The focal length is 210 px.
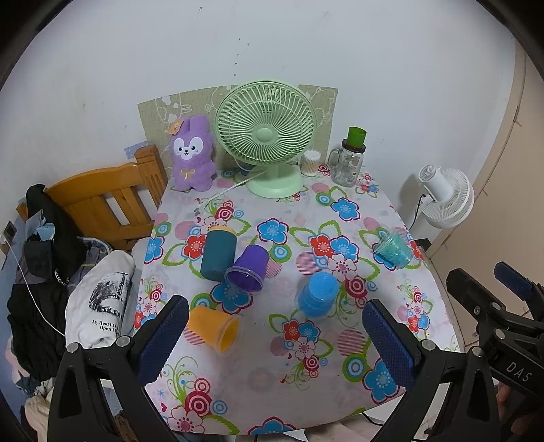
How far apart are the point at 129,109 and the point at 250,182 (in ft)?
1.517

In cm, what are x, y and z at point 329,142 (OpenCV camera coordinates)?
(19.4, -32.6, 65.5)

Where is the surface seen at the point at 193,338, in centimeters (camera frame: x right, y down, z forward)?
(-15.1, 19.2, 34.2)

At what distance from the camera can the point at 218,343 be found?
0.952ft

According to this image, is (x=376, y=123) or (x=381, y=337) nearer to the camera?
(x=381, y=337)

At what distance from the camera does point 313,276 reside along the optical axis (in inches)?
13.47

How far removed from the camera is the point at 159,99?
44.0cm

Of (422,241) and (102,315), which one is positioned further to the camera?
(422,241)

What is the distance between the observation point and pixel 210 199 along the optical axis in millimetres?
575

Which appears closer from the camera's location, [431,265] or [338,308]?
[338,308]

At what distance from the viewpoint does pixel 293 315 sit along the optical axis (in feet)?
1.250

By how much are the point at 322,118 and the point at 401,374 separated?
0.688m

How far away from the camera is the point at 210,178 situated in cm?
59.8

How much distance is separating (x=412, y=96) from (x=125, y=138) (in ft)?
3.300

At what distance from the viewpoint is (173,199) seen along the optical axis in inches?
22.85

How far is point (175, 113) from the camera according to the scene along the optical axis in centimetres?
49.0

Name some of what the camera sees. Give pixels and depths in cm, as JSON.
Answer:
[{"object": "tipped orange cup", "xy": [213, 328], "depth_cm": 29.7}]

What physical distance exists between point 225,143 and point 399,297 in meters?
0.530
